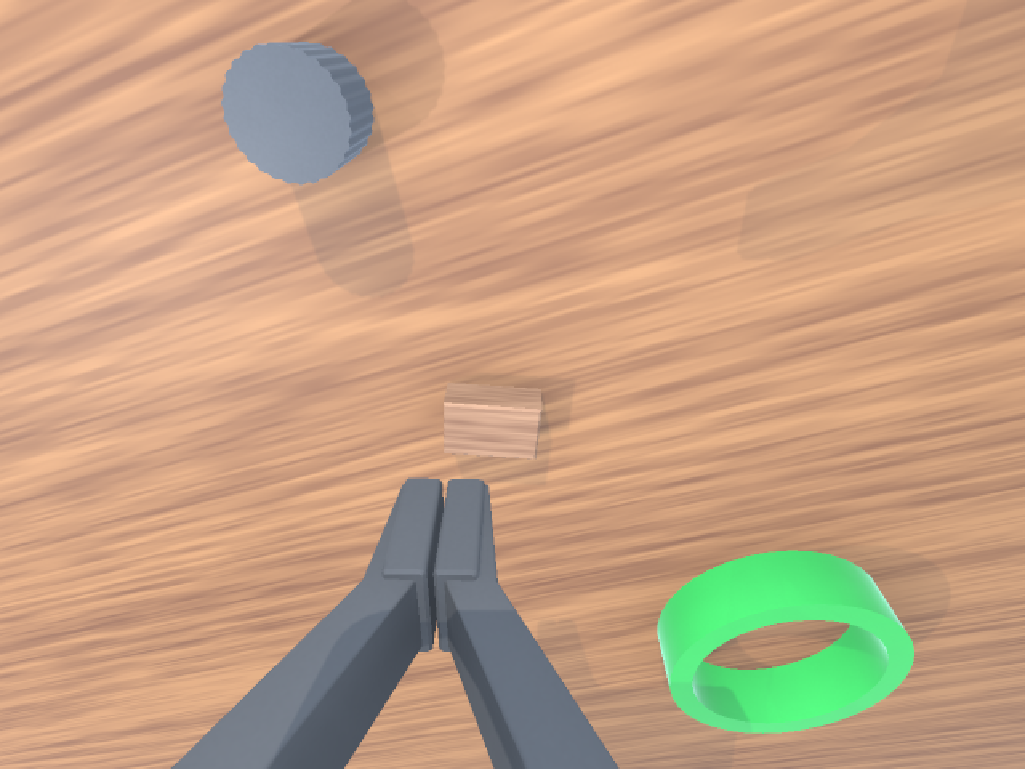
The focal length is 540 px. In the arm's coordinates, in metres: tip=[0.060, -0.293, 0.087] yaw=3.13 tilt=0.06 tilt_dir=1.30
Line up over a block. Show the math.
Block: pixel (492, 420)
Where the gripper would land: (478, 317)
Gap right in the image ≈ 0.004 m
Gap up in the image ≈ -0.029 m
Image right, in the arm's axes = (cos(yaw), sin(yaw)) = (cos(3.13), sin(3.13)) = (-1.000, 0.012)
Image up, in the arm's axes = (-sin(yaw), cos(yaw)) = (-0.012, -1.000)
Move = gap right * image right + gap up * image up = 0.004 * (-1.000, 0.012) + (-0.029) * (-0.012, -1.000) = (-0.004, 0.029) m
New position = tip + move = (0.060, -0.293) + (-0.004, 0.029) = (0.056, -0.264) m
Length of the move = sqrt((-0.004)^2 + 0.029^2) = 0.029 m
Lined up before the move (within 0.02 m)? 0.029 >= 0.02, so no
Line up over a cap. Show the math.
Cap: pixel (297, 109)
Where the gripper would land: (478, 317)
Gap right in the image ≈ -0.036 m
Gap up in the image ≈ 0.057 m
Image right, in the arm's axes = (cos(yaw), sin(yaw)) = (cos(3.13), sin(3.13)) = (-1.000, 0.012)
Image up, in the arm's axes = (-sin(yaw), cos(yaw)) = (-0.012, -1.000)
Move = gap right * image right + gap up * image up = -0.036 * (-1.000, 0.012) + 0.057 * (-0.012, -1.000) = (0.035, -0.057) m
New position = tip + move = (0.060, -0.293) + (0.035, -0.057) = (0.095, -0.350) m
Length of the move = sqrt(0.035^2 + (-0.057)^2) = 0.067 m
Lined up before the move (within 0.02 m)? 0.067 >= 0.02, so no
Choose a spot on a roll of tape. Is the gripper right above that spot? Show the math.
Roll of tape: pixel (795, 684)
Where the gripper would land: (478, 317)
Gap right in the image ≈ 0.144 m
Gap up in the image ≈ -0.178 m
Image right, in the arm's axes = (cos(yaw), sin(yaw)) = (cos(3.13), sin(3.13)) = (-1.000, 0.012)
Image up, in the arm's axes = (-sin(yaw), cos(yaw)) = (-0.012, -1.000)
Move = gap right * image right + gap up * image up = 0.144 * (-1.000, 0.012) + (-0.178) * (-0.012, -1.000) = (-0.142, 0.180) m
New position = tip + move = (0.060, -0.293) + (-0.142, 0.180) = (-0.082, -0.113) m
Length of the move = sqrt((-0.142)^2 + 0.180^2) = 0.229 m
Lined up (within 0.02 m)? 0.229 >= 0.02, so no
